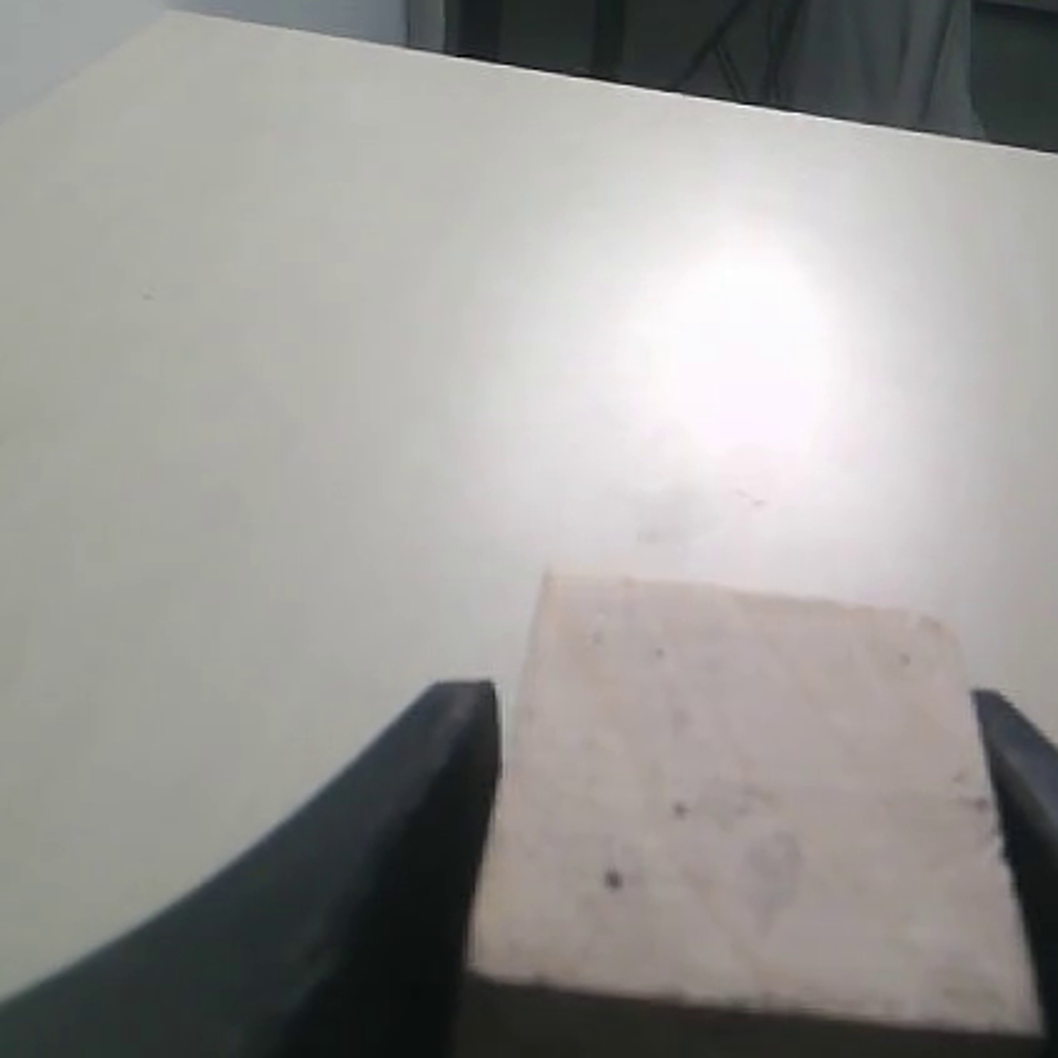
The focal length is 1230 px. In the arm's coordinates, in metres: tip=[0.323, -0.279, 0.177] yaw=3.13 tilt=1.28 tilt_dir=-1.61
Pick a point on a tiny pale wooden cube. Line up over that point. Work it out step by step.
Tiny pale wooden cube: at (746, 896)
Going straight down, the gripper lands at: (732, 775)
Offset right in the image ≈ -0.002 m
Offset up in the image ≈ -0.027 m
Image right, in the arm's axes = (cos(yaw), sin(yaw)) = (cos(3.13), sin(3.13)) = (-1.000, 0.012)
Image up, in the arm's axes = (-sin(yaw), cos(yaw)) = (-0.012, -1.000)
Move = offset right · image right + offset up · image up = -0.002 · (-1.000, 0.012) + (-0.027) · (-0.012, -1.000) = (0.002, 0.027) m
New position = tip + move = (0.323, -0.279) + (0.002, 0.027) = (0.325, -0.252) m
Distance to move = √(0.002² + 0.027²) = 0.027 m
Lined up already (within 0.02 m)? 0.027 ≥ 0.02, so no
